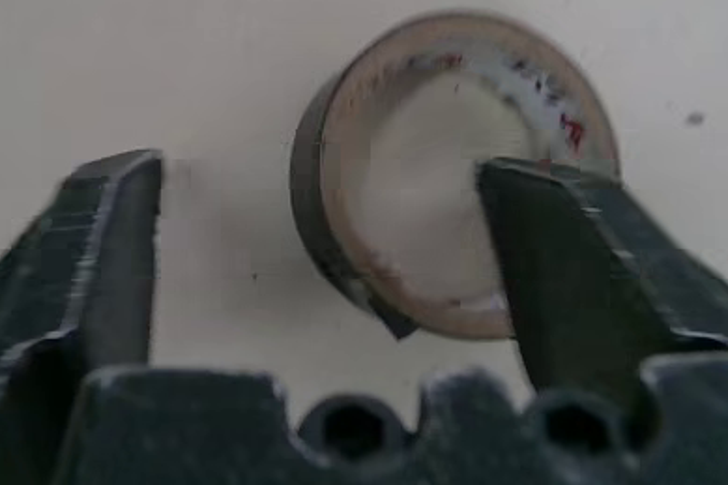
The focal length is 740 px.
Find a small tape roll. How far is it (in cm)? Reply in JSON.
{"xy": [453, 88], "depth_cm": 12.6}
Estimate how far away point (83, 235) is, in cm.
7.6
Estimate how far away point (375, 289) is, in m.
0.10
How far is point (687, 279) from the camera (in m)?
0.07
